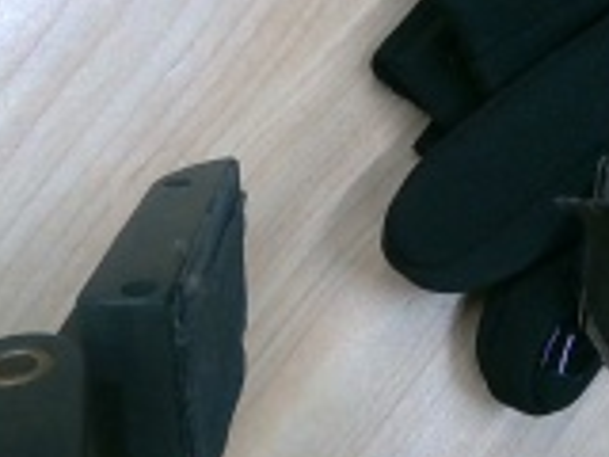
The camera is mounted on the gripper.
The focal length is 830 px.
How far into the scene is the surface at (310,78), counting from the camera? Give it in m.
Its depth is about 0.185 m.
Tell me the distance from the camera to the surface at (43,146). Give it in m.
Close to 0.176 m.
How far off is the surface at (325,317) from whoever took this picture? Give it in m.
Maybe 0.178 m.
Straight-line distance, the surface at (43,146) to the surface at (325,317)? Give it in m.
Somewhere around 0.069 m.
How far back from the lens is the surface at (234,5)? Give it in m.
Depth: 0.185 m.
